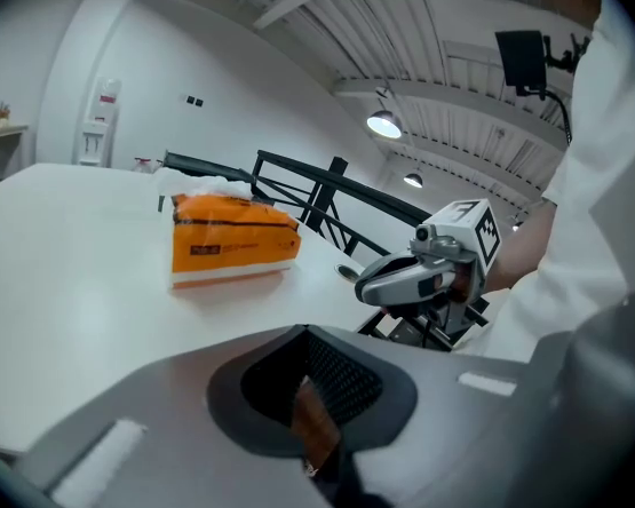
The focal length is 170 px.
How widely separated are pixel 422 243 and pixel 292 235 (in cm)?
17.2

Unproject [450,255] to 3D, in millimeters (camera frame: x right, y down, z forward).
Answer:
(138, 4, 158)

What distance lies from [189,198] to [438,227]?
0.977 feet

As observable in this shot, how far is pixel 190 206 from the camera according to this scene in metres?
0.146

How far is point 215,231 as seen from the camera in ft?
0.523

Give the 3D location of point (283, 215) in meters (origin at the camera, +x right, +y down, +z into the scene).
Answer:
(-0.047, -0.052, 0.227)

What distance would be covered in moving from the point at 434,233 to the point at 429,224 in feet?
0.046

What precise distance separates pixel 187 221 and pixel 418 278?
0.221 metres

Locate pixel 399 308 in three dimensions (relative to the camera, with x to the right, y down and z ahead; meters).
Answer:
(0.083, 0.055, 0.164)

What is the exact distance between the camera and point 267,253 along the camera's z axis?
0.705 feet

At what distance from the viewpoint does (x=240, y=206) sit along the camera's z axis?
19.3 cm

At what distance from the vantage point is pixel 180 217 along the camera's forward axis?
13.2cm

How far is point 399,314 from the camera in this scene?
0.548ft

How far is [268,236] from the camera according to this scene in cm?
20.7

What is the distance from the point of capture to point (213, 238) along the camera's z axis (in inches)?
6.27

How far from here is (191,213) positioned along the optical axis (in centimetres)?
14.1
